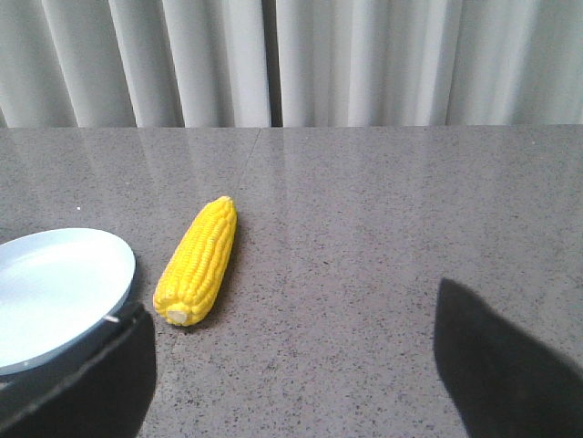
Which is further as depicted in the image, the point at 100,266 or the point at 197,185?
the point at 197,185

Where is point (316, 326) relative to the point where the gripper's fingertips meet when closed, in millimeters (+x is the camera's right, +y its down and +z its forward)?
(21, 69, 269)

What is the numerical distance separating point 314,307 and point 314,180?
0.779 feet

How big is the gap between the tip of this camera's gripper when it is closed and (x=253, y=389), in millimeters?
245

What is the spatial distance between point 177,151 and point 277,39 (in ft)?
0.776

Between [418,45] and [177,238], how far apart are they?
46.7cm

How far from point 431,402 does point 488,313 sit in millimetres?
256

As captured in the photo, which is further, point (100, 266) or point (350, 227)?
point (350, 227)

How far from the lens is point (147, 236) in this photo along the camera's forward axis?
509 mm

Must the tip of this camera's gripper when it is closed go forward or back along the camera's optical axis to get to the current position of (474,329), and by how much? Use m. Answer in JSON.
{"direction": "back", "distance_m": 0.021}

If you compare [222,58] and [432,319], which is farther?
[222,58]

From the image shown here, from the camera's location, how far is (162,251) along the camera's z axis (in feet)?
1.591

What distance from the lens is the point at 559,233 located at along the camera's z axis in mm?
480

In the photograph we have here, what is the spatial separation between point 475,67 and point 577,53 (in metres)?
0.142

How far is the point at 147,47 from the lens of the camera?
0.736 metres

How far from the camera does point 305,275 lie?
44.1 centimetres

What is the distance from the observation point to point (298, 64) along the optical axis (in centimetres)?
72.4

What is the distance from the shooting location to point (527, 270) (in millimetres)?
433

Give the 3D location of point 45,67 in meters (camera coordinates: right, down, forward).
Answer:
(-0.419, -0.243, 0.779)

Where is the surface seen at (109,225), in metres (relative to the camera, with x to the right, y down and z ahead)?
(-0.211, 0.021, 0.532)

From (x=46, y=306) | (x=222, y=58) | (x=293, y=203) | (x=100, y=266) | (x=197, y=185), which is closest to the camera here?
(x=46, y=306)

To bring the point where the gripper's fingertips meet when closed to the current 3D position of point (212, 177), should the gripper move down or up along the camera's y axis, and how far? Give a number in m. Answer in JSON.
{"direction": "up", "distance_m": 0.075}

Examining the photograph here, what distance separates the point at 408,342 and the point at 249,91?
51.3 centimetres

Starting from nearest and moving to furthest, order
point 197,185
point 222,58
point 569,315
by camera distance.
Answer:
point 569,315, point 197,185, point 222,58

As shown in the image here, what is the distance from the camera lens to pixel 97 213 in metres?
0.555

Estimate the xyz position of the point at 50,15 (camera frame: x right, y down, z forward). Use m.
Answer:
(-0.370, -0.298, 0.703)

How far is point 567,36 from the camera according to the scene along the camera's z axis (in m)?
0.663
